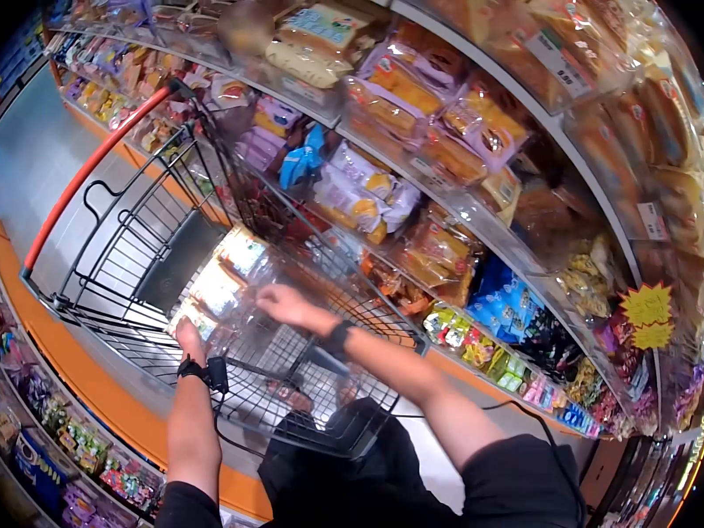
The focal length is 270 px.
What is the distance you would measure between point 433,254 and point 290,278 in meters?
0.518

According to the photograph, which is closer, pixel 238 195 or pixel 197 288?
pixel 197 288

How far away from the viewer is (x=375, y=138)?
420mm

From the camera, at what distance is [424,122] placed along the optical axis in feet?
1.056

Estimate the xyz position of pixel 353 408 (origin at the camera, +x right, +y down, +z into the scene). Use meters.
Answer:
(0.007, 0.419, 0.706)

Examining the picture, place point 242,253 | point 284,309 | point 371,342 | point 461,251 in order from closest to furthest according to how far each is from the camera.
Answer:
1. point 371,342
2. point 284,309
3. point 461,251
4. point 242,253

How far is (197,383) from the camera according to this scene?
0.371 meters

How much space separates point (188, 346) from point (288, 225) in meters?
0.518

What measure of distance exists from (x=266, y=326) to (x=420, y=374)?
0.628m

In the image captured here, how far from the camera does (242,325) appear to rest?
2.571 ft

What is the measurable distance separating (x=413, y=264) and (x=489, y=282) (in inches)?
8.50

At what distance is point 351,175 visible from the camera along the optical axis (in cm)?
60.9

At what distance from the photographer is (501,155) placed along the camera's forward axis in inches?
12.78

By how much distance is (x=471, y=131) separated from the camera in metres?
0.331

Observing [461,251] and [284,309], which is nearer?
[284,309]

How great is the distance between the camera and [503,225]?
48.6 centimetres

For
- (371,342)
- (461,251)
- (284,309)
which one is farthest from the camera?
(461,251)

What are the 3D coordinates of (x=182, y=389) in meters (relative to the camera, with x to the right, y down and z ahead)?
(-0.269, 0.200, 0.336)

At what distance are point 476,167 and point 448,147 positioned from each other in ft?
0.162

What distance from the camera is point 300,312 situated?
450 mm

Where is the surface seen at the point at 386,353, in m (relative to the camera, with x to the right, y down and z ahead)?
(0.050, 0.126, 0.370)

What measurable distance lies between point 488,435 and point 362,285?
2.189 ft

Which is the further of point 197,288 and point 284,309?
point 197,288
